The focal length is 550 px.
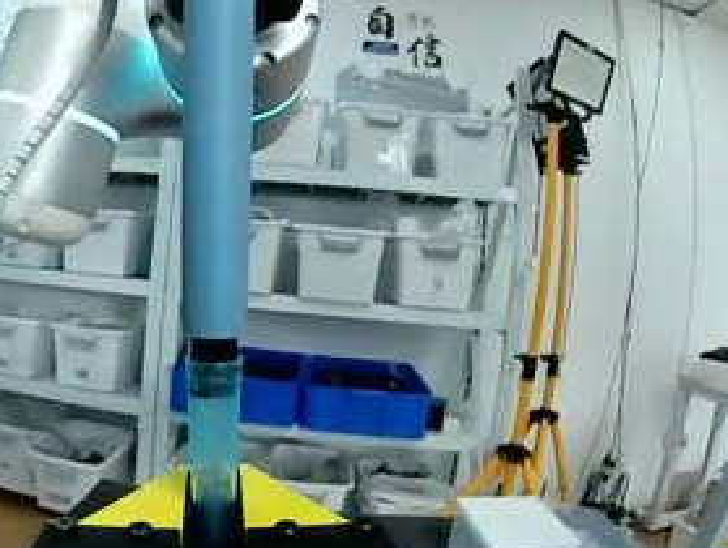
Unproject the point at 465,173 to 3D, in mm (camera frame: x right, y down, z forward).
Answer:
(353, -332, 1826)

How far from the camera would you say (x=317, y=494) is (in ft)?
5.61

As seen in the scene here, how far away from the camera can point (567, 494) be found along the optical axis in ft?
6.57

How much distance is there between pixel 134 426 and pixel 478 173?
62.56 inches

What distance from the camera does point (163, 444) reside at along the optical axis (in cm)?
174.7

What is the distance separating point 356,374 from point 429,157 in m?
0.88

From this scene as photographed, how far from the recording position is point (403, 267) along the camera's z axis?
1.75m

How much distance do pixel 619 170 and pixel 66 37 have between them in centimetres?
261.4

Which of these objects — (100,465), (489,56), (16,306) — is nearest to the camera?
(100,465)

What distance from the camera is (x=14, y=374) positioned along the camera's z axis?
170.0 cm

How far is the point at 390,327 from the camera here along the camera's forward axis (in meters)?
2.34

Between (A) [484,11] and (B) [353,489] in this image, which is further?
(A) [484,11]

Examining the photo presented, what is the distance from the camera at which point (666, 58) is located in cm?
249.6

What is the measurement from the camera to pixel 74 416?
195.3 centimetres

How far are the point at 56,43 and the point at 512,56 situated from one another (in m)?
2.45

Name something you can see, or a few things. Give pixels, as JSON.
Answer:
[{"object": "test tube", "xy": [215, 418]}]

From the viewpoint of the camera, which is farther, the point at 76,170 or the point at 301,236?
the point at 301,236

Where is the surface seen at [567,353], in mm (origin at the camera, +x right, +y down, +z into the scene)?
(959, 356, 2415)
